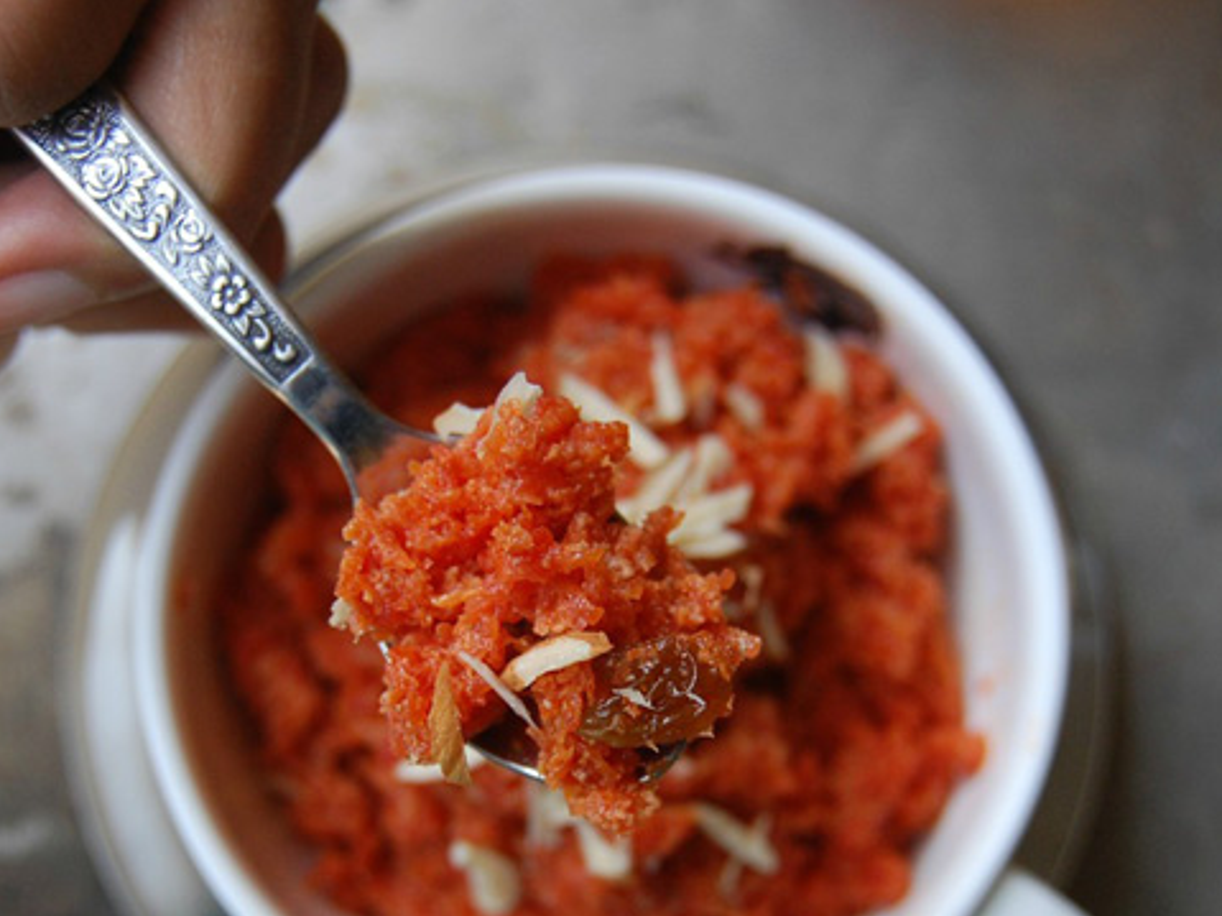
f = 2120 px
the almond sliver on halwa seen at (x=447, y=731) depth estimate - 19.4 cm
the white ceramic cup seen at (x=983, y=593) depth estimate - 24.8 cm
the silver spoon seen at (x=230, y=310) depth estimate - 20.4 cm
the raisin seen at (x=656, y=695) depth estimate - 19.5 cm
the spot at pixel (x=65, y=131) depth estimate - 20.0 cm
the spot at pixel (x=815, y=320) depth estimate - 24.6 cm
